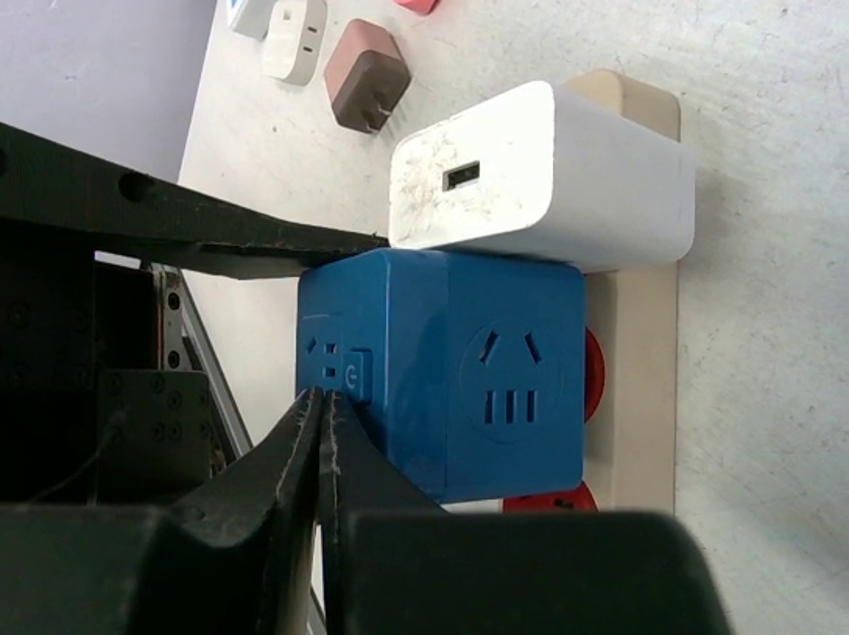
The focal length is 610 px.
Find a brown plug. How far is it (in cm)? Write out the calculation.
Pixel: (366, 75)
Endpoints: (341, 124), (388, 33)
Span in pixels = √((388 - 341)² + (124 - 33)²) = 102 px
True span ≈ 5.4 cm
Depth = focal length × true span / span in pixels = 610 × 5.4 / 102 = 32.3 cm
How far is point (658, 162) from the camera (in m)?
0.14
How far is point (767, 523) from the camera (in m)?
0.16
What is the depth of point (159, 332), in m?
0.20
